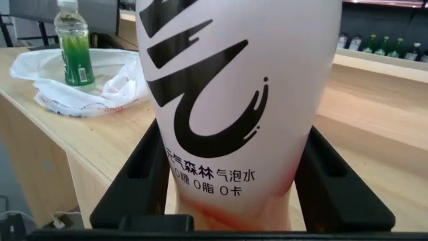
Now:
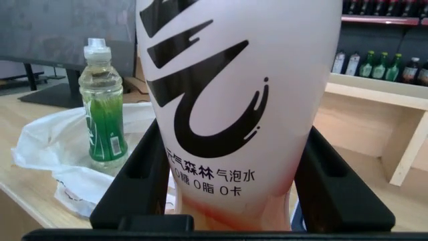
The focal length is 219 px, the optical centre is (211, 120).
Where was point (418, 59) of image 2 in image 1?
[419, 44]
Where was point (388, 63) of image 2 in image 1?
[388, 48]
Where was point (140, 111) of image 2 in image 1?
[111, 57]
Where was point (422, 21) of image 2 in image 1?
[425, 4]
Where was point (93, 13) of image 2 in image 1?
out of view
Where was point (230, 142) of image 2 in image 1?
on the gripper
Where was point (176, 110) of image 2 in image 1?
on the gripper
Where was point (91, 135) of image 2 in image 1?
[65, 65]
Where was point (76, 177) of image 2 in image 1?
[47, 86]
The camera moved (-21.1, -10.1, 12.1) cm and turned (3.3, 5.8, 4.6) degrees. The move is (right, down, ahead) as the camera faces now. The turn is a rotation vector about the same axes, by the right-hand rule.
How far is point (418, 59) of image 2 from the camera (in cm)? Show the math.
Match in image 1: (419, 44)
Lens distortion: small
Without the rotation = (419, 44) rotated by (-3.3, -5.8, -4.6) degrees = (372, 50)
Disparity in x = 372 − 418 = -46 px
Pixels from centre = 372 − 211 = 161 px
Depth = (focal length × move right − pixels from centre × move ahead) / disparity = (219 × (-21.1) − 161 × 12.1) / (-46) = (-4620.9 − 1948.1) / (-46) = -6569 / (-46) = 142.8 cm
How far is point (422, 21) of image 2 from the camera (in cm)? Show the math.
Match in image 1: (425, 4)
Lens distortion: small
Without the rotation = (425, 4) rotated by (-3.3, -5.8, -4.6) degrees = (372, 14)
Disparity in x = 372 − 422 = -50 px
Pixels from centre = 372 − 211 = 161 px
Depth = (focal length × move right − pixels from centre × move ahead) / disparity = (219 × (-21.1) − 161 × 12.1) / (-50) = (-4620.9 − 1948.1) / (-50) = -6569 / (-50) = 131.4 cm
